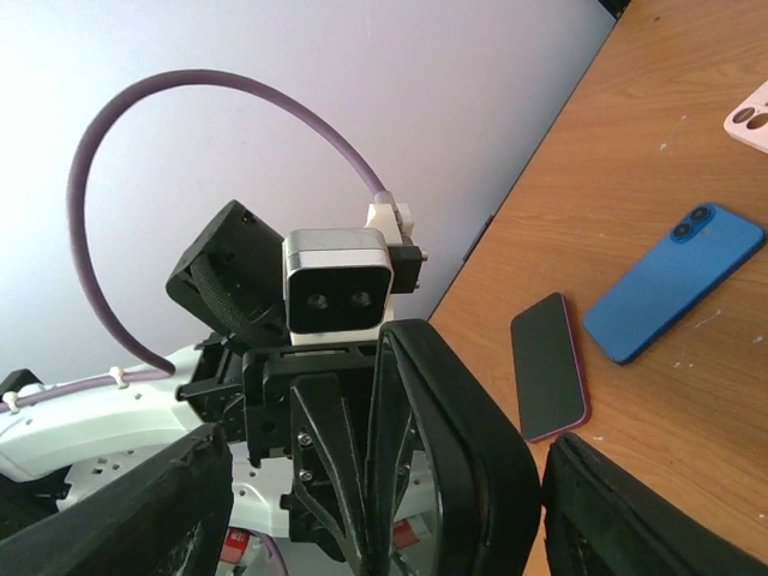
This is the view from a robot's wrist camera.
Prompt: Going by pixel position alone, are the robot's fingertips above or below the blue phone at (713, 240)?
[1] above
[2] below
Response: 2

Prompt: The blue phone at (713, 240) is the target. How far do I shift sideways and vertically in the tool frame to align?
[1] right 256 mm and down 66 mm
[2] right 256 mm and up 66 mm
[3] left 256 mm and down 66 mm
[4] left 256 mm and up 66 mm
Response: 1

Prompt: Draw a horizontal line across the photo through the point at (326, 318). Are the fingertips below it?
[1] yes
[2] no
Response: 1

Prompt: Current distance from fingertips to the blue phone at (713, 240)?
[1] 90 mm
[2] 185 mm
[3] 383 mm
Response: 3

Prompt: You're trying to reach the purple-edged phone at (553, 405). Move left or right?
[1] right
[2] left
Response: 1

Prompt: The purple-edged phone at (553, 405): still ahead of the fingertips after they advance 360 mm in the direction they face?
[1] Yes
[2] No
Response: 2

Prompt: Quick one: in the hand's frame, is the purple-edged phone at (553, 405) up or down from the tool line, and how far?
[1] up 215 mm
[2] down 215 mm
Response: 2

